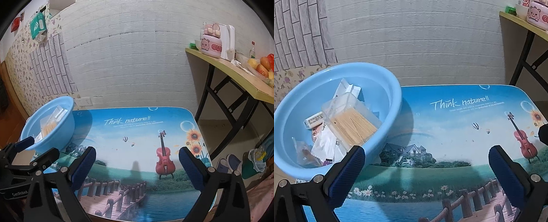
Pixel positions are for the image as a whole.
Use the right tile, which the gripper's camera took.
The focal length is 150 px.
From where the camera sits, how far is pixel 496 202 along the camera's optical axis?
0.556ft

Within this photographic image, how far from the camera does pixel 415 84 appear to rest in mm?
893

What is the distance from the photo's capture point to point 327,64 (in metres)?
0.78

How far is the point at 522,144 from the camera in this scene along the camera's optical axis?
238mm

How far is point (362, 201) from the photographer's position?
0.618 feet

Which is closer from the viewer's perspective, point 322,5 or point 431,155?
point 431,155

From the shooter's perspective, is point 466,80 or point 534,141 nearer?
point 534,141

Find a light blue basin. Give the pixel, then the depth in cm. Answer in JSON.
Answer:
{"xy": [306, 109], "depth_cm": 27.0}

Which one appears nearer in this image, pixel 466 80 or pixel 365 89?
pixel 365 89

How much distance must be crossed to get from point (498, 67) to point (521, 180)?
0.93 meters

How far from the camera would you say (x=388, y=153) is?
0.822 ft

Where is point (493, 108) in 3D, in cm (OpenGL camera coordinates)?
(20.0, 0.4, -31.9)

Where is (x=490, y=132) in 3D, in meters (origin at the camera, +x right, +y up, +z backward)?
(0.162, -0.046, -0.270)

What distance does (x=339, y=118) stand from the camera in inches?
8.47

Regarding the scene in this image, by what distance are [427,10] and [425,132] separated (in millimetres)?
594

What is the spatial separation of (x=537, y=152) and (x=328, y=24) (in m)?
0.98

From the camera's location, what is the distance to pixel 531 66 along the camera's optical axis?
556 millimetres

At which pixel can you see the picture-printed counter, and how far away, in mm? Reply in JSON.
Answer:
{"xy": [451, 133], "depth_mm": 276}

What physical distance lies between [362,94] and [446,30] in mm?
571
